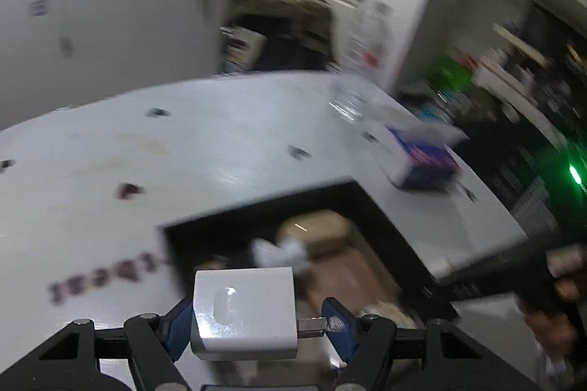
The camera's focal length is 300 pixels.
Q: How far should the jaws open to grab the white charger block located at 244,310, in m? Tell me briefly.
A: Measured across, the white charger block located at 244,310 comes to 0.044 m.
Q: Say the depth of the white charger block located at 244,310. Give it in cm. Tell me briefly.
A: The white charger block located at 244,310 lies at roughly 13.1 cm from the camera.
